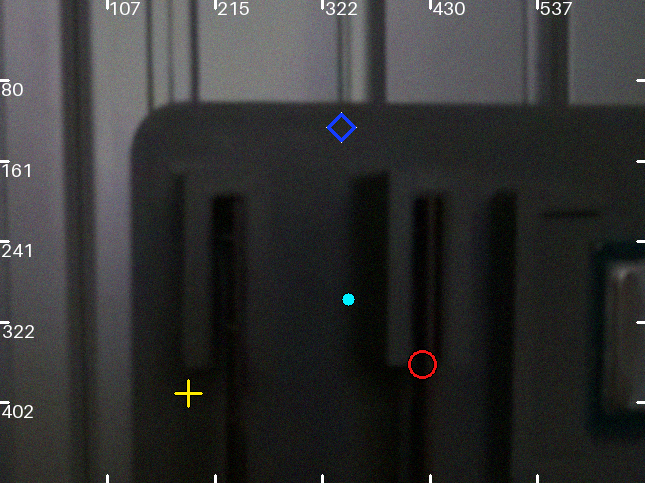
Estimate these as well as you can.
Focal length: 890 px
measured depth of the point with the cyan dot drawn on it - 0.180 m.
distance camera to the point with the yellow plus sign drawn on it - 0.175 m.
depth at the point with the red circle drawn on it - 0.165 m.
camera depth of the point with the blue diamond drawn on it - 0.180 m.
